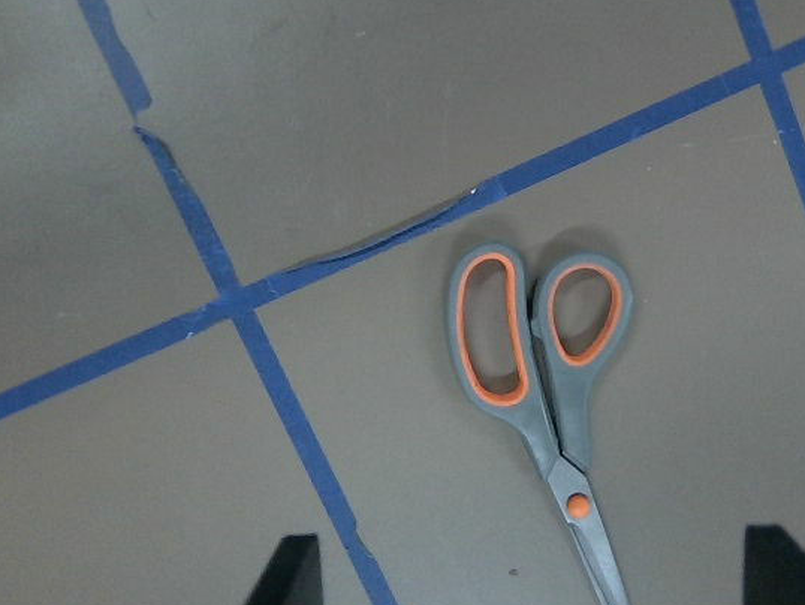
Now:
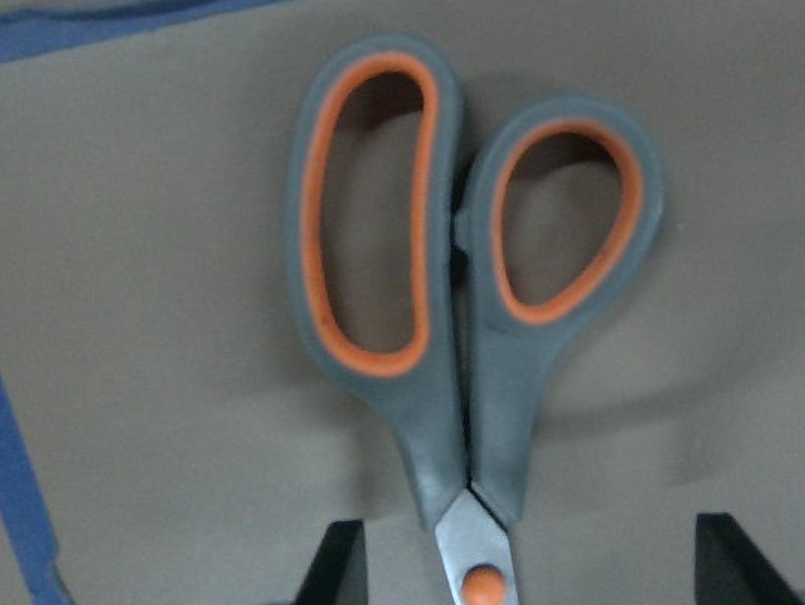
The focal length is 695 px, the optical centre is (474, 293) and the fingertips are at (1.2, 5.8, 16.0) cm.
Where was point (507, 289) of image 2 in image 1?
[563, 352]
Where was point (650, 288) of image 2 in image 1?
[636, 335]
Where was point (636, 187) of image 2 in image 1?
[617, 291]
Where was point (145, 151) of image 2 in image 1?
[372, 317]
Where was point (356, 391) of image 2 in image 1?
[498, 415]
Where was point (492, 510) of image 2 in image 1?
[576, 465]
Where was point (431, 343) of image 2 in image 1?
[530, 385]
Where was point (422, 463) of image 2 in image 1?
[535, 446]
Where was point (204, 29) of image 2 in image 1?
[391, 254]
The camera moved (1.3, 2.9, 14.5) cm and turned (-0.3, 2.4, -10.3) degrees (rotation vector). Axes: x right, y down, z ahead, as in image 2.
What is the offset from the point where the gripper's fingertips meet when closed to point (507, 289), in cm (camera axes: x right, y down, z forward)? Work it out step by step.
Same point in image 1: (563, 352)
Lens distortion: small
Corrected for the turn = (563, 352) rotated by (0.3, -2.4, 10.3) degrees = (522, 360)
Parallax in y = 360 − 289 = 71 px
Pixels from centre = 360 − 293 = 67 px
Depth = (focal length × move down − pixels from centre × move ahead) ÷ parallax = (695 × 2.9 − 67 × 14.5) ÷ 71 = (2015.5 − 971.5) ÷ 71 = 1044 ÷ 71 = 14.7 cm
Right of the camera = (x − centre x) × depth ÷ focal length = (507 − 474) × 14.7 ÷ 695 = 0.7 cm
Down from the camera = (y − centre y) × depth ÷ focal length = (289 − 293) × 14.7 ÷ 695 = -0.1 cm
Offset = (right, down, depth) − fingertips = (0.7, -0.1, 14.7) − (1.2, 5.8, 16.0) = (-0.5, -5.9, -1.3) cm
Is that point where the fingertips would close? no
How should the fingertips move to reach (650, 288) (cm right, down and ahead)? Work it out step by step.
Same point in image 1: (636, 335)
Lens distortion: small
Corrected for the turn = (636, 335) rotated by (0.3, -2.4, 10.3) degrees = (596, 356)
Parallax in y = 356 − 288 = 68 px
Pixels from centre = 356 − 293 = 63 px
Depth = (focal length × move down − pixels from centre × move ahead) ÷ parallax = (695 × 2.9 − 63 × 14.5) ÷ 68 = (2015.5 − 913.5) ÷ 68 = 1102 ÷ 68 = 16.2 cm
Right of the camera = (x − centre x) × depth ÷ focal length = (650 − 474) × 16.2 ÷ 695 = 4.1 cm
Down from the camera = (y − centre y) × depth ÷ focal length = (288 − 293) × 16.2 ÷ 695 = -0.1 cm
Offset = (right, down, depth) − fingertips = (4.1, -0.1, 16.2) − (1.2, 5.8, 16.0) = (2.9, -5.9, 0.2) cm
Is that point where the fingertips would close? no
